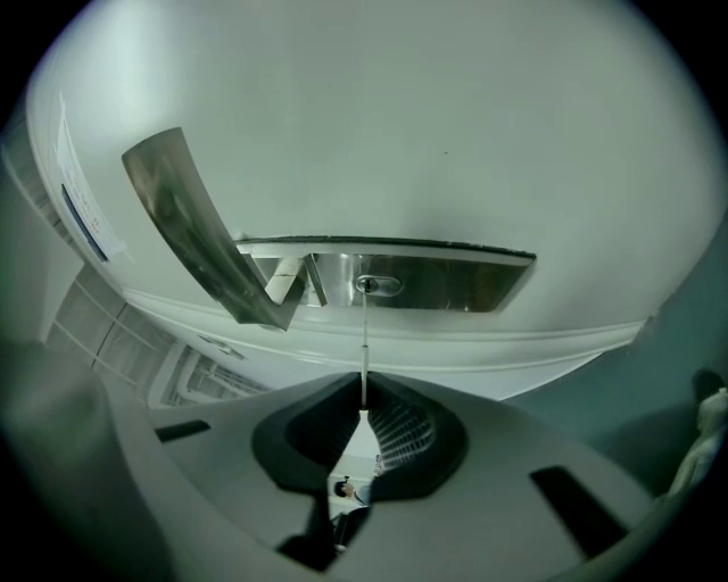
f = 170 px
Along the camera's viewing axis, point (223, 175) is 86 millimeters out.
The z-distance from the camera to point (511, 201) is 80 millimeters.
Measured point to point, point (511, 201) and point (377, 268) are 100 millimeters apart.
The actual distance between point (437, 206) and point (223, 175) is close to 144 millimeters.
Of point (377, 268) and point (437, 206), the lower depth value goes to point (437, 206).
The camera is separated from point (389, 290) by 139 millimeters.
Relative to the camera, point (454, 219) sits at a depth of 98 millimeters.
A straight line from point (312, 243) to point (454, 219) would be 98 millimeters long.
